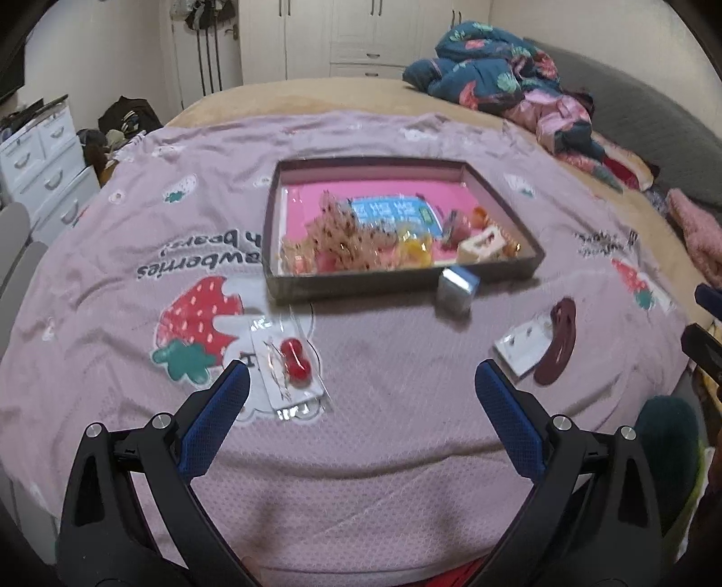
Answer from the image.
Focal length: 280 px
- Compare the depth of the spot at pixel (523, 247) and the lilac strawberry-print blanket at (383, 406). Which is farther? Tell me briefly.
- Looks like the spot at pixel (523, 247).
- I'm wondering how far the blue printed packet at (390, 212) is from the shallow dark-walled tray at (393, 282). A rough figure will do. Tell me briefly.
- Close to 13 cm.
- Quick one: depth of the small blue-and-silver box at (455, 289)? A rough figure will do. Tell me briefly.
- Around 23 cm.
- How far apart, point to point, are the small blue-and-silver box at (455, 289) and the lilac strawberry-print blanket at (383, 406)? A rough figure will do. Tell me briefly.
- About 11 cm, straight-line.
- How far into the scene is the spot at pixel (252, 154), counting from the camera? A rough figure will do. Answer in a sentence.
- Its depth is about 43 cm.
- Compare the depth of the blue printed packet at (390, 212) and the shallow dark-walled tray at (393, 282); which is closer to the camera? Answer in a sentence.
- Pretty sure it's the shallow dark-walled tray.
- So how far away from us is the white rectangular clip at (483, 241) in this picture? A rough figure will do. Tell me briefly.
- Somewhere near 29 cm.
